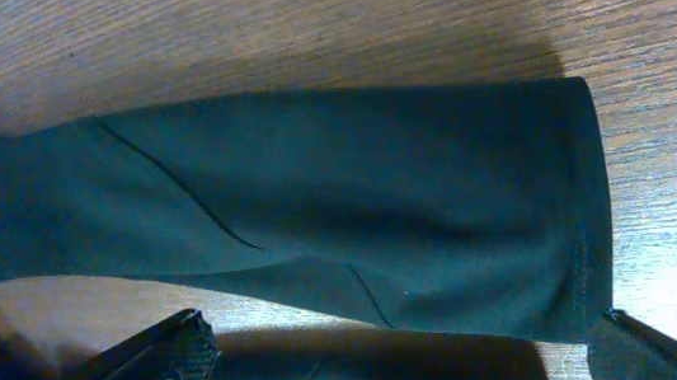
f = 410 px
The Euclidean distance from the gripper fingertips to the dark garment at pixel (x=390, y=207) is 2.3 inches.
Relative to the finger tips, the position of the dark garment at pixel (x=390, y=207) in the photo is higher.
